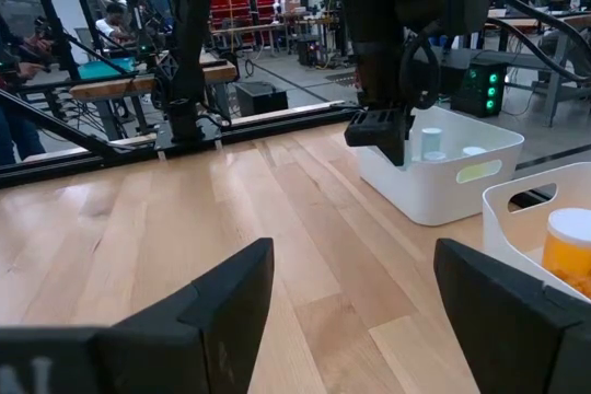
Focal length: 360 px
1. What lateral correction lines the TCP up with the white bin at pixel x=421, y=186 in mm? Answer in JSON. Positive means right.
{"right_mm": 93}
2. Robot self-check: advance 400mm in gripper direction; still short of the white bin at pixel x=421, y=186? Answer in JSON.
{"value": false}
